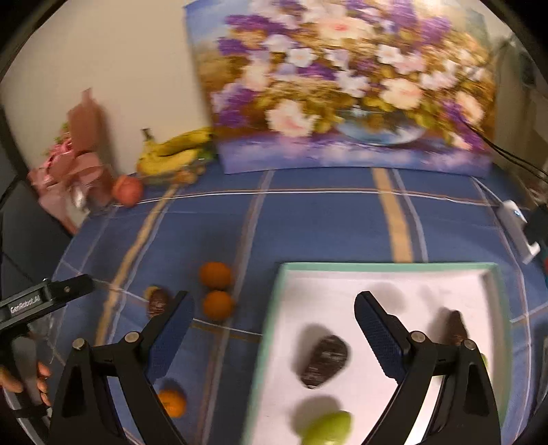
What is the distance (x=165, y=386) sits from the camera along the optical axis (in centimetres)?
18.1

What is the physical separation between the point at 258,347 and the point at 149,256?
0.245m

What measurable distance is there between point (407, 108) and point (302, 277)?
327 mm

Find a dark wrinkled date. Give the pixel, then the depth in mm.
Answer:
(324,365), 154 mm

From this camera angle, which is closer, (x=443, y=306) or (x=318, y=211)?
(x=443, y=306)

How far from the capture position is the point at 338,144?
33.3 centimetres

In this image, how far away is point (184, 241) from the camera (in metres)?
0.321

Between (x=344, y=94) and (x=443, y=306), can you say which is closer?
(x=443, y=306)

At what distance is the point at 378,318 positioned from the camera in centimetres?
7.9

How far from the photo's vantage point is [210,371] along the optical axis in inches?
7.53

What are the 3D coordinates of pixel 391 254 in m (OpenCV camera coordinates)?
(0.146, 0.023, 0.229)

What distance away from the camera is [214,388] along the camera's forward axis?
0.178 metres

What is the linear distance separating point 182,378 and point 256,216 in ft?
0.824

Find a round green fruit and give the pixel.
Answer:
(328, 429)

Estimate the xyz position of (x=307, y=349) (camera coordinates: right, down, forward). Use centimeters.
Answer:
(3.5, 11.6, 19.0)

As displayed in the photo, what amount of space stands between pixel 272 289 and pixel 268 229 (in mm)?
90

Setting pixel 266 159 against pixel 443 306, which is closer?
pixel 443 306

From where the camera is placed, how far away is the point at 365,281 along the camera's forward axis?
220 mm

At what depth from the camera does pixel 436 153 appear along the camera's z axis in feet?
0.928
